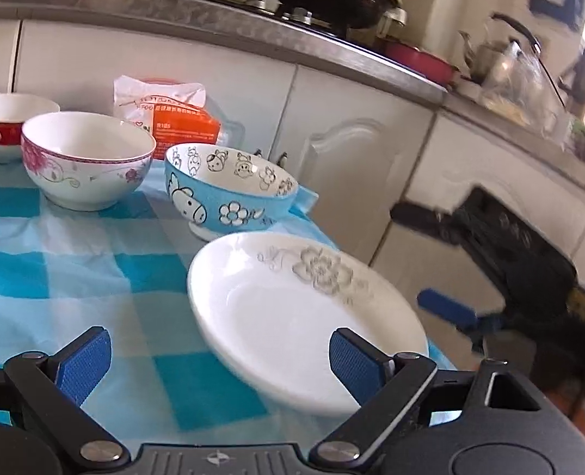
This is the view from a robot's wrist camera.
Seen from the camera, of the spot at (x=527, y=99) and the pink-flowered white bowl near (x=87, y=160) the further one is the spot at (x=527, y=99).
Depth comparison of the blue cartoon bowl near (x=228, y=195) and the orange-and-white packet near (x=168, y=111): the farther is the orange-and-white packet.
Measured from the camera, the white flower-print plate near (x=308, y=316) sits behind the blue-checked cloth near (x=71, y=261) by 4.2 cm.
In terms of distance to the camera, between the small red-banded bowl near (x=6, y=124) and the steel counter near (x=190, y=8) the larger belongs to the steel counter.
